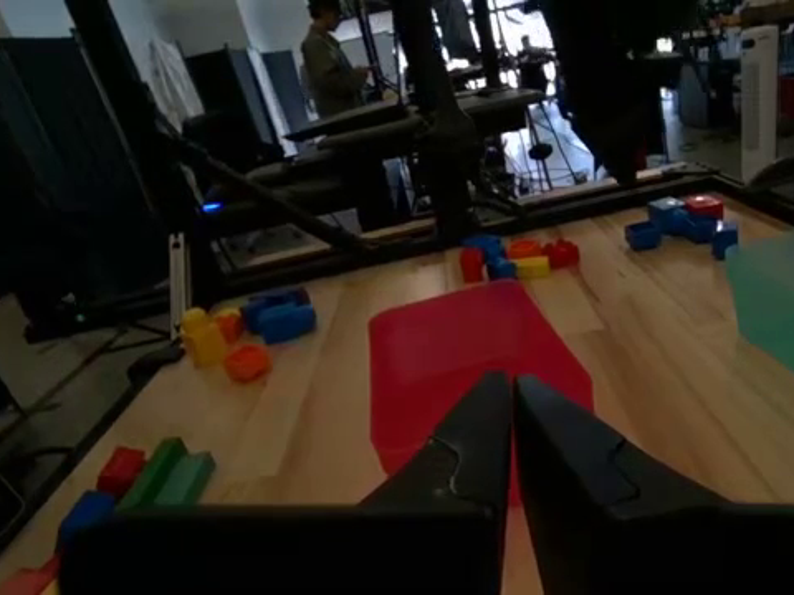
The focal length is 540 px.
Question: Answer false or true: in the wrist camera view, the gripper is to the right of the red block at 118,476.
Answer: true

Question: Should the camera swing left or right to carry the green bar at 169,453 away from the centre of the view?
Answer: right

